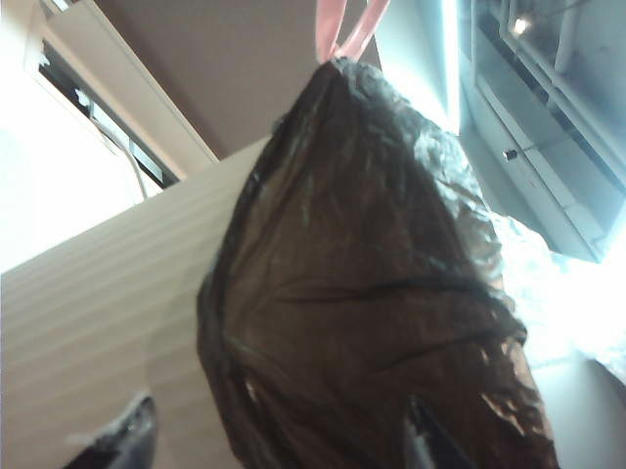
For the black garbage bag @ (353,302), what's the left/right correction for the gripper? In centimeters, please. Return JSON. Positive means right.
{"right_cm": 1.8}
